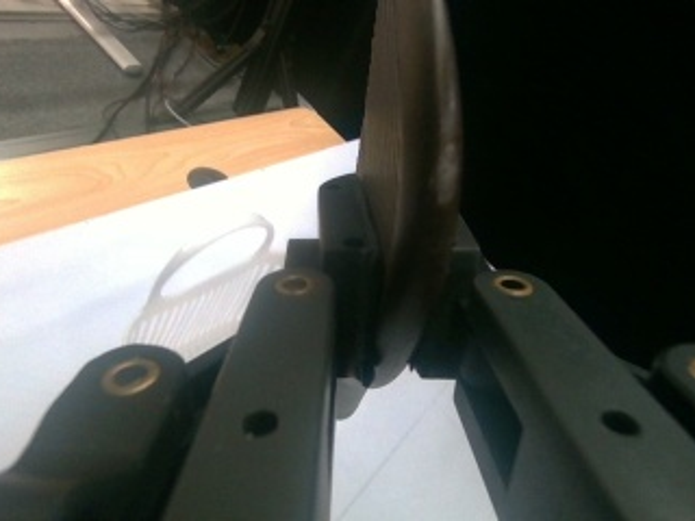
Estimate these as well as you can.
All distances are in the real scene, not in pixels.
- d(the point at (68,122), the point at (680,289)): 1.63 m
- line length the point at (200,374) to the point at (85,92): 1.60 m
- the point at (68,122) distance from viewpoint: 1.29 m
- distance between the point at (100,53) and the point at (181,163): 1.34 m
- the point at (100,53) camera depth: 1.53 m
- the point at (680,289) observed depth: 1.11 m
